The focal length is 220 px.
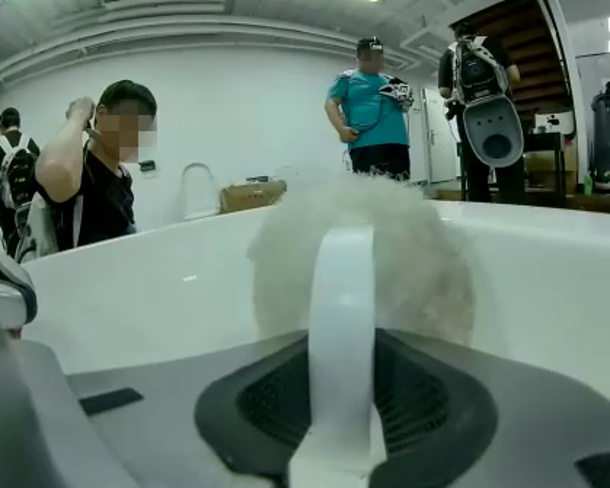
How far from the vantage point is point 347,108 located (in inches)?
52.22

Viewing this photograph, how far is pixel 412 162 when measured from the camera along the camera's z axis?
3.392 meters

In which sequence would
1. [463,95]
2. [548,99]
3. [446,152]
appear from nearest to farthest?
1. [463,95]
2. [548,99]
3. [446,152]

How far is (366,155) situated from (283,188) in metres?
0.882

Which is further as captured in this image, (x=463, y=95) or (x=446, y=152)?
(x=446, y=152)

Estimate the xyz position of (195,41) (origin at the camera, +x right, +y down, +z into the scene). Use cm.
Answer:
(-137.9, -219.6, 186.5)

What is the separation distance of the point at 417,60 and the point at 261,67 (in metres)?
2.463

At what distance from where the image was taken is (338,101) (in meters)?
1.312

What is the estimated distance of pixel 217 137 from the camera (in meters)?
2.271

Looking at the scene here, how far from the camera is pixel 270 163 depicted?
8.393ft

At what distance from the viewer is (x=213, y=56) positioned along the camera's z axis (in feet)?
6.602

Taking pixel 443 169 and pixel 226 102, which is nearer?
pixel 226 102

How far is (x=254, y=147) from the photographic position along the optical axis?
2452 millimetres

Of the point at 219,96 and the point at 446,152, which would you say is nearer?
the point at 219,96

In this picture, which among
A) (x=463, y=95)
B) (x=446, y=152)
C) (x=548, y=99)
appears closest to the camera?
(x=463, y=95)

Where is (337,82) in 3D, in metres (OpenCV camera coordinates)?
(0.180, -1.131, 1.298)

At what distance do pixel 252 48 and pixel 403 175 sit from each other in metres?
2.451

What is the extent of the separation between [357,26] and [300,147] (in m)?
1.944

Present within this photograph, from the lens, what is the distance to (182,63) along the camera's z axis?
192.5 centimetres

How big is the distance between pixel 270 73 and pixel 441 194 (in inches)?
107.68

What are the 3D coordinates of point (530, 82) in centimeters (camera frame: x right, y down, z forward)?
(319.3, -234.2, 162.4)

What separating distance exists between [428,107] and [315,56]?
7.883ft

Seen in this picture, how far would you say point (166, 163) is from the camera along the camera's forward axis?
2.132 metres
